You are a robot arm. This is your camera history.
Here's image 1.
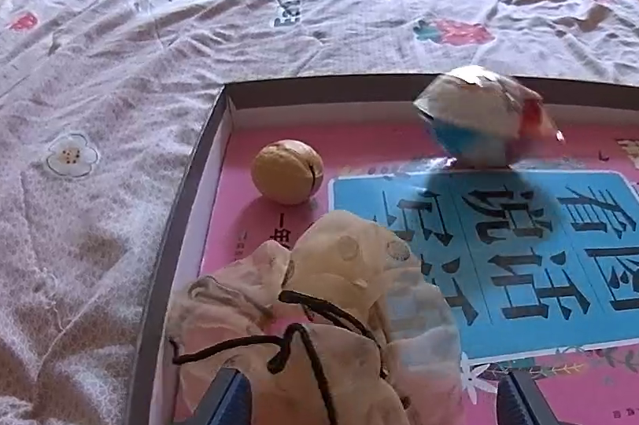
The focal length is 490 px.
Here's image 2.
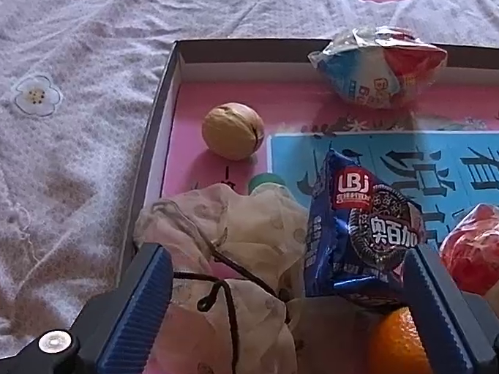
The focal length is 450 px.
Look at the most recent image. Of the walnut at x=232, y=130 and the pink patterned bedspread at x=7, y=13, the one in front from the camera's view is the walnut.
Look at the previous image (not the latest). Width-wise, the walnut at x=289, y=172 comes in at 3.3 cm.
